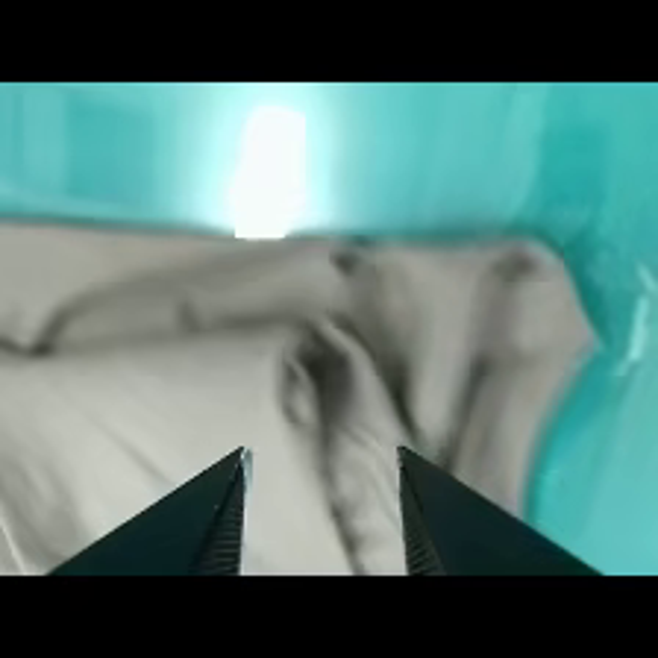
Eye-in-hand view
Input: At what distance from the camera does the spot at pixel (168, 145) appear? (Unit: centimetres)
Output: Looks like 28.4 cm.
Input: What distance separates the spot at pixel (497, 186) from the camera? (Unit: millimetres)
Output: It's roughly 252 mm from the lens.
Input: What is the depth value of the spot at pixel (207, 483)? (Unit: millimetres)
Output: Maybe 144 mm.
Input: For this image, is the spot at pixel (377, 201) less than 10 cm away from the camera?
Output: no
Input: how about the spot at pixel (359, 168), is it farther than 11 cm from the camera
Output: yes
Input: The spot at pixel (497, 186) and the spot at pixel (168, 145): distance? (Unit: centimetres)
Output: Around 13.5 cm.
